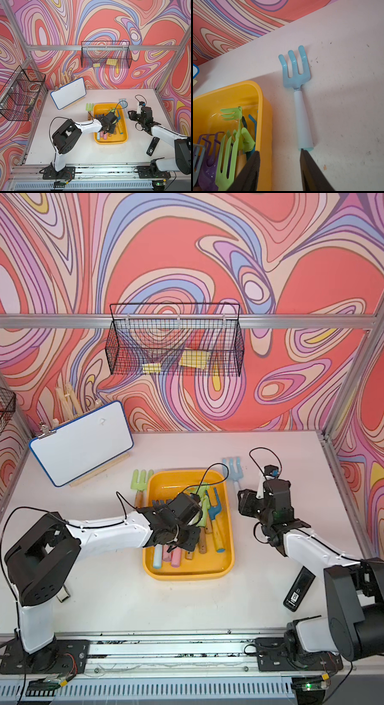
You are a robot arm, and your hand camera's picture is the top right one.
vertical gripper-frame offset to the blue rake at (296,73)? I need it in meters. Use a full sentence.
In the wrist view, the vertical jog that puts the tool tip in line with the blue rake at (296,73) is 0.019 m up.
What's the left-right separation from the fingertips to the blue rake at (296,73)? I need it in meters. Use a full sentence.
With respect to the gripper tips, the lateral displacement of the blue rake at (296,73) is 0.032 m to the right.
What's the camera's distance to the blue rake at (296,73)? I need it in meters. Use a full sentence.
From the viewpoint of this photo, the blue rake at (296,73) is 0.252 m away.
